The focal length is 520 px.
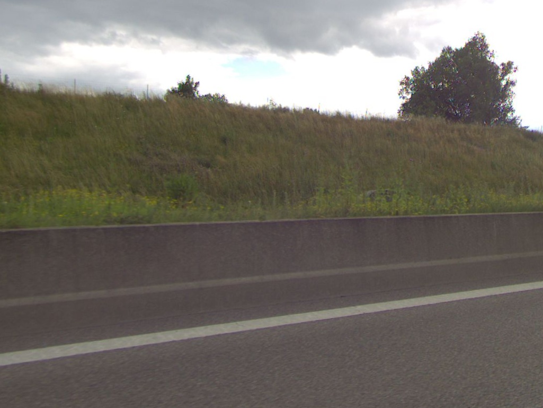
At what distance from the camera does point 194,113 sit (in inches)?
1702

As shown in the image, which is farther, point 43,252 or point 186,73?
point 186,73

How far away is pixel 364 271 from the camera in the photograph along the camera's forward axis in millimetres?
6626

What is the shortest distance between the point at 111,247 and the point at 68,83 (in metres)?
40.1

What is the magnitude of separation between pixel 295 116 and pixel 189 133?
11.5m

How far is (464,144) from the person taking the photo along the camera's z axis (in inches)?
2034

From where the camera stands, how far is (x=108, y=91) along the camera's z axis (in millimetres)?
42351

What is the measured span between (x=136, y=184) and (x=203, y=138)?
28.4ft

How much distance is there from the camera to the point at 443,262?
23.5 ft

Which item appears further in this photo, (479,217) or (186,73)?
(186,73)

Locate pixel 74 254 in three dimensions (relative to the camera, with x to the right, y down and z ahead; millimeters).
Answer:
(-1878, 462, 5339)

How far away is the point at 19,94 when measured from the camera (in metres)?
39.3

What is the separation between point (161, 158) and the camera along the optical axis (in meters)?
36.6

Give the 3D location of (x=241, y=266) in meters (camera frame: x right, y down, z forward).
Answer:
(-0.32, 0.67, 5.97)

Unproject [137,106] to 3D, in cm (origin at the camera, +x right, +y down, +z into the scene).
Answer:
(-1041, -742, 4214)

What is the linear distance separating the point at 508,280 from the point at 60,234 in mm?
5533

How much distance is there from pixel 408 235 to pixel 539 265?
2.59 metres

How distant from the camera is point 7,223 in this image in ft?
17.4

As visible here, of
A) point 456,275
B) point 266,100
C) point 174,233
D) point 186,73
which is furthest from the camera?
point 186,73

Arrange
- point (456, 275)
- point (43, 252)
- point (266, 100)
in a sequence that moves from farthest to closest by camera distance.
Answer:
point (266, 100)
point (456, 275)
point (43, 252)

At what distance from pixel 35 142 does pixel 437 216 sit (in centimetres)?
3280

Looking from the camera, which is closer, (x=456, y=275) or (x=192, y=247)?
(x=192, y=247)

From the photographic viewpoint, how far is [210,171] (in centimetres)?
3685
